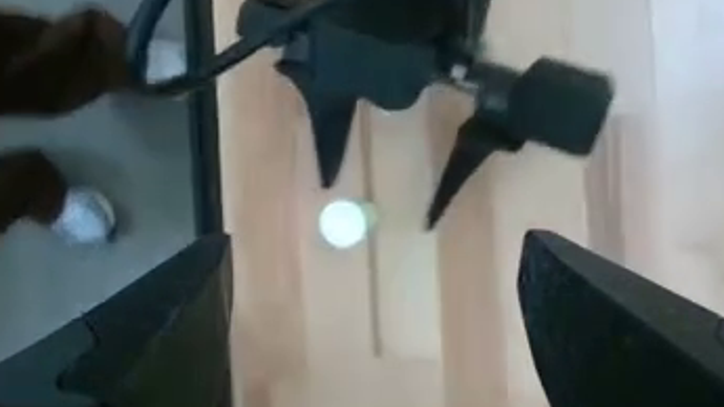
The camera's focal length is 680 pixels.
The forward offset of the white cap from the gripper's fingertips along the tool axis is 240 mm.
